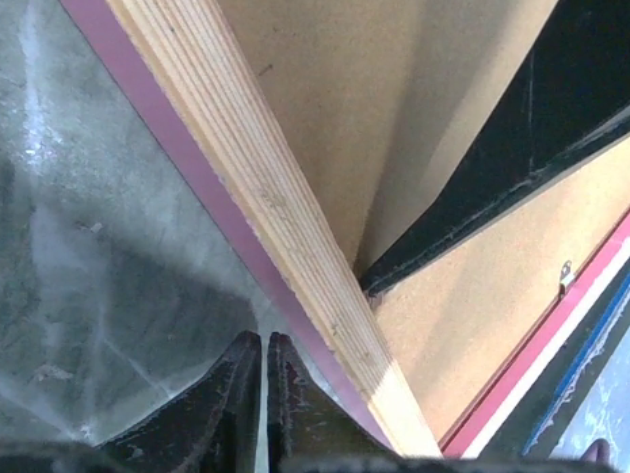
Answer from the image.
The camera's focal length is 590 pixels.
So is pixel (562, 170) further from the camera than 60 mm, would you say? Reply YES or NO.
YES
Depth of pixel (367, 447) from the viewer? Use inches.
Maybe 3.1 in.
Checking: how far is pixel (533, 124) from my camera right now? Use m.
Maybe 0.102 m.
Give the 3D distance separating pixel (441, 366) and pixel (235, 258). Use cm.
Roughly 11.0 cm in a straight line.
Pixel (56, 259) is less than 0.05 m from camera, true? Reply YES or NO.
NO
